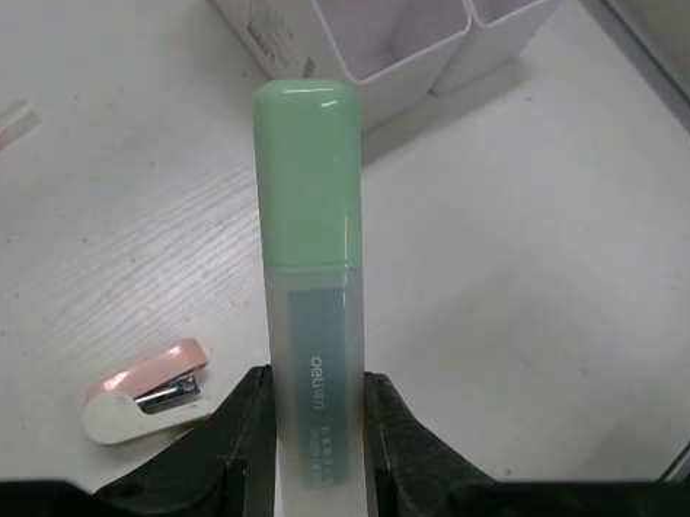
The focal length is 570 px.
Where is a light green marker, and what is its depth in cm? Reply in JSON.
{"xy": [309, 255], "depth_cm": 12.4}
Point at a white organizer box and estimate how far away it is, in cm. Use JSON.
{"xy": [264, 29], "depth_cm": 33.7}
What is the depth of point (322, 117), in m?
0.119
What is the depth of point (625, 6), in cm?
50.0
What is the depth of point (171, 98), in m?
0.348
